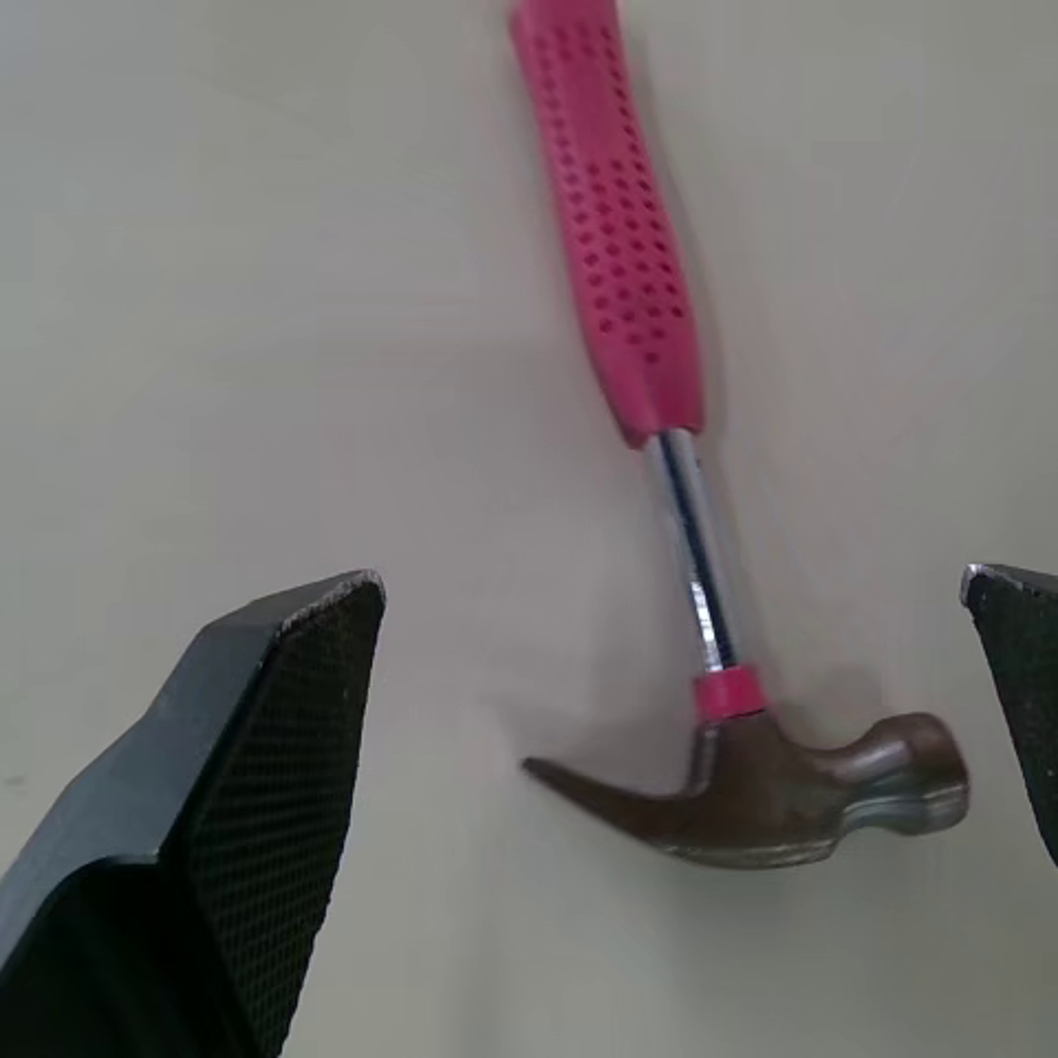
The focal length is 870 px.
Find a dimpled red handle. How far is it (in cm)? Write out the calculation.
Position in the image: (622, 247)
Edges: (562, 228), (663, 204)
Span in the image = √((663 − 562)² + (228 − 204)²) = 104 px
True span ≈ 2.2 cm
Distance from the camera = focal length × true span ÷ span in the image = 870 × 2.2 ÷ 104 = 18.4 cm
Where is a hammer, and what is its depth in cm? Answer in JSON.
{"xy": [763, 803], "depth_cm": 15.1}
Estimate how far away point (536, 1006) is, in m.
0.137
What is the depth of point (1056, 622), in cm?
8.4
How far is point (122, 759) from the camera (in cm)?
6.1
